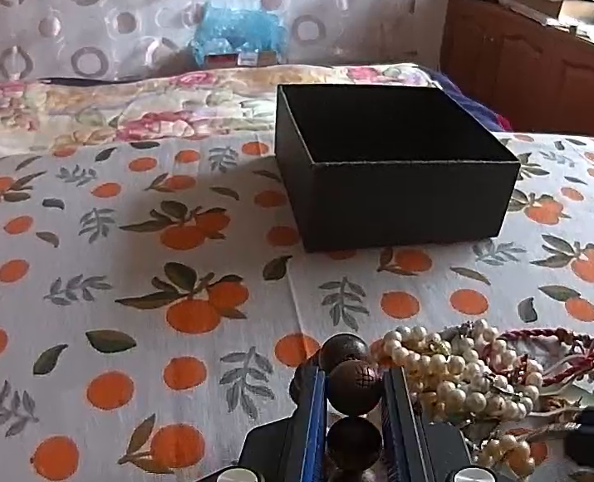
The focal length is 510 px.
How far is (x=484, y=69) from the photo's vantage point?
2.015 metres

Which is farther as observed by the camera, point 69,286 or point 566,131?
point 566,131

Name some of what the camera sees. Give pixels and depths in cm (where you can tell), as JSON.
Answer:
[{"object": "brown wooden bead bracelet", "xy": [353, 388]}, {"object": "open black box", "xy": [397, 172], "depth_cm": 26.8}, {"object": "orange-print cover", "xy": [65, 322], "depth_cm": 23.8}]

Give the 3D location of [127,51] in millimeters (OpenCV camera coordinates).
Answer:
(-721, -789, 1954)

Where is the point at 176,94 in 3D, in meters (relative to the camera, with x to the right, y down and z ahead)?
(-0.333, -0.398, 1.328)

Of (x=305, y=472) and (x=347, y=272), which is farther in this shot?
(x=347, y=272)

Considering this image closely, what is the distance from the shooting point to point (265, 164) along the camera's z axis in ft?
1.236

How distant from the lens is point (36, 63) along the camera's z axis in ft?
6.096

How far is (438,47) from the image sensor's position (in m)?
2.270

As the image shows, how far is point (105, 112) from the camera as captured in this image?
1236 mm

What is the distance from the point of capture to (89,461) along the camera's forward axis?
6.99 inches

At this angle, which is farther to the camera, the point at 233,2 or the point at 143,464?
the point at 233,2

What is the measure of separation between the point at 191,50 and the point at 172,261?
197.3 centimetres

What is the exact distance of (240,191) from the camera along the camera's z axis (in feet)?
1.133

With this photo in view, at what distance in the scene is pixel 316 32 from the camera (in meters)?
2.105

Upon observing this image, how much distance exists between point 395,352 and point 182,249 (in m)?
0.139

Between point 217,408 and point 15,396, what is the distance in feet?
0.311

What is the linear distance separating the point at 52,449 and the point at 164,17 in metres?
2.072
